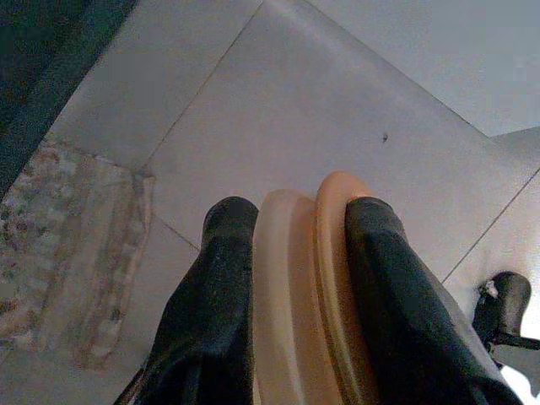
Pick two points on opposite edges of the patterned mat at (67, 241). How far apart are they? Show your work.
Actual size ~ 38.0 cm
Endpoints: (38, 351), (90, 155)
Size in pixels = sqrt((90 - 38)**2 + (351 - 155)**2) = 203 px
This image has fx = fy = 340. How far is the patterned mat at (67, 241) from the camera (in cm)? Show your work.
Distance = focal length * actual size / size in pixels = 340 * 38.0 / 203 = 63.6 cm
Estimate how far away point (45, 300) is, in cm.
62.9
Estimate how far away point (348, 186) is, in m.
0.10
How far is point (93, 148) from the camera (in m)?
0.63
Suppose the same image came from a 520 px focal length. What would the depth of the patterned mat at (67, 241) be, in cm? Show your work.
Distance = focal length * actual size / size in pixels = 520 * 38.0 / 203 = 97.3 cm
